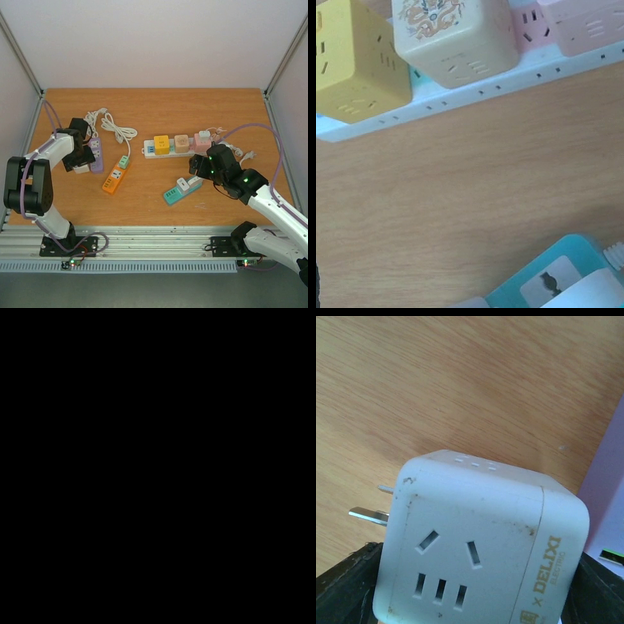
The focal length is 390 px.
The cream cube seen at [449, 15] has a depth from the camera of 0.205 m.
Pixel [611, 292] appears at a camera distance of 0.157 m.
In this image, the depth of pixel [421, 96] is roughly 0.275 m.
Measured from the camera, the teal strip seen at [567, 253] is 0.212 m away.
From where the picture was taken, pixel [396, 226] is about 0.297 m away.
